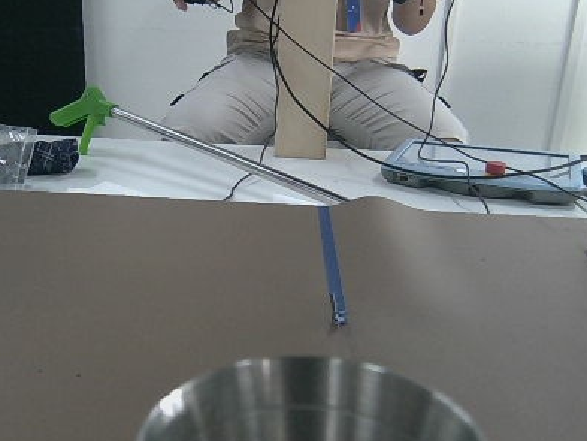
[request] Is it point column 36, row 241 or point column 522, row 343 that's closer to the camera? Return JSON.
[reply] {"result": "point column 522, row 343"}
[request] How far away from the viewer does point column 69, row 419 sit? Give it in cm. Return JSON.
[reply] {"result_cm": 32.4}
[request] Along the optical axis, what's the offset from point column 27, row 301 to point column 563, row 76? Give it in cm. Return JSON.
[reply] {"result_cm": 213.5}
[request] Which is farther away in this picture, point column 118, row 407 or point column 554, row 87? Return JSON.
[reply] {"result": "point column 554, row 87"}
